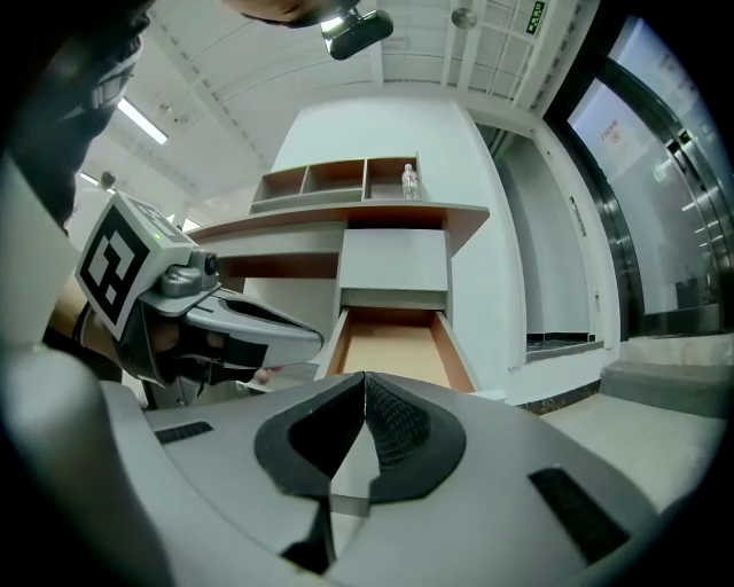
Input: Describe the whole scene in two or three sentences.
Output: A wide-angle view from a gripper looks up at a grey and brown desk with drawers and a cubby shelf against a white wall. On the left, a person's hand holds another grey gripper device with a black-and-white marker cube on it. A doorway and a dark-framed glass door are on the right, under a white ceiling.
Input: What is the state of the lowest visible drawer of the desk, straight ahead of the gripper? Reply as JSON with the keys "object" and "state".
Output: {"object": "drawer", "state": "open"}
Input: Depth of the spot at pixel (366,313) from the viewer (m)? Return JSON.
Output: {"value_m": 0.37}
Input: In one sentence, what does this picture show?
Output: It shows a gripper's fisheye view of a desk with drawers and shelf compartments in a white room, with a second hand-held gripper on the left.
